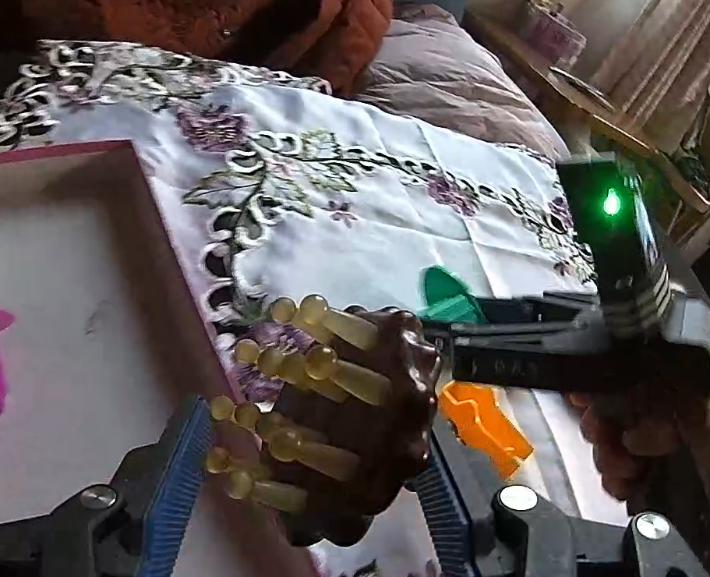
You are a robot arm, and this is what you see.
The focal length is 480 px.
How much extra distance from the camera does point (531, 280) have compared with the pink tray at (70, 356)?
Around 23.6 cm.
How much extra distance from the camera does point (41, 136) have compared with point (471, 461)?
Around 19.3 cm.
How much extra distance from the camera does point (666, 65) have compared with point (358, 428)?
Around 124.1 cm.
How much extra distance from the camera does point (706, 161) have compared with point (301, 256)?
Around 131.5 cm.
Report the point-to-point distance between point (301, 256) and the pink tray at (70, 356).
Around 16.1 cm.
